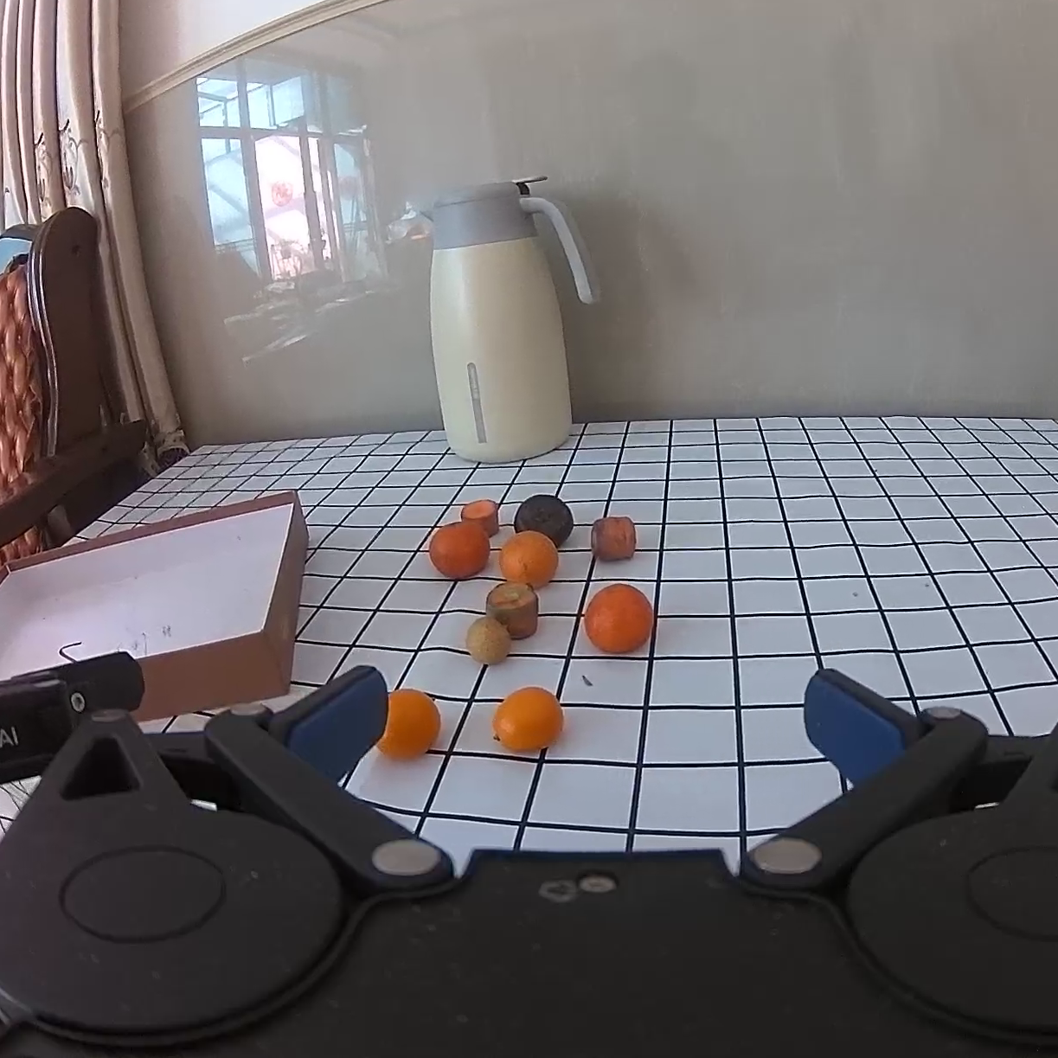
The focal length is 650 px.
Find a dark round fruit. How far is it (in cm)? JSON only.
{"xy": [539, 513], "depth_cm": 46.6}
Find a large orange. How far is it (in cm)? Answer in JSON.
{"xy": [616, 614], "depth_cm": 34.8}
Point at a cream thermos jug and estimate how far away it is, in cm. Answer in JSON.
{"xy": [496, 317], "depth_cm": 56.5}
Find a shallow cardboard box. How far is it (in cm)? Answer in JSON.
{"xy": [198, 595], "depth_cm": 43.6}
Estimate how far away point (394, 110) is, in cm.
60.1
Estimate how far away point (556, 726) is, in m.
0.291
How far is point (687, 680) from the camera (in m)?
0.334
